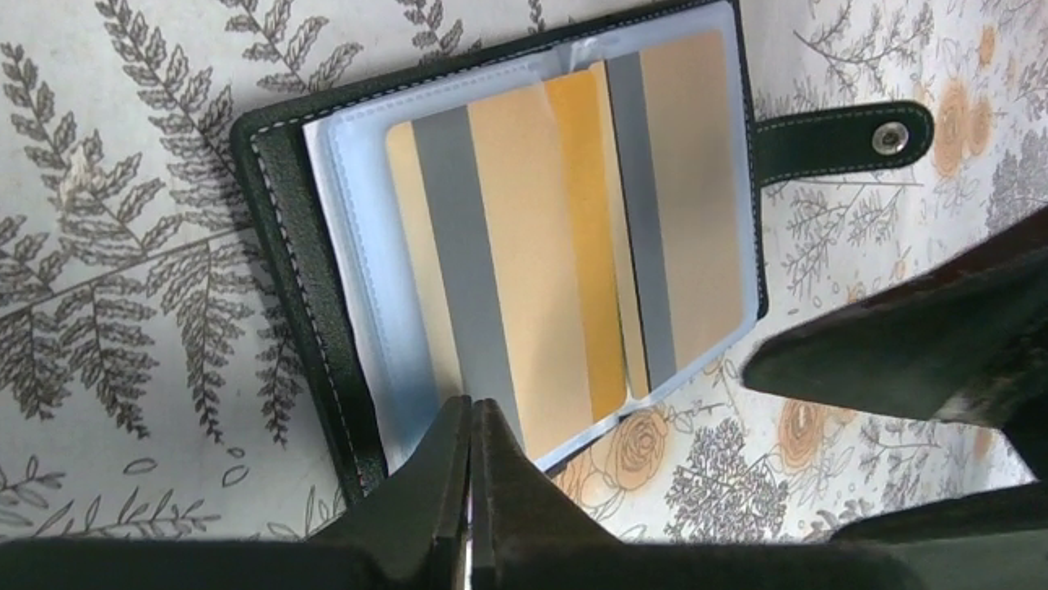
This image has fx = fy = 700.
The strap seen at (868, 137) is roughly 19 mm across.
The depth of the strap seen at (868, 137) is 205 mm.
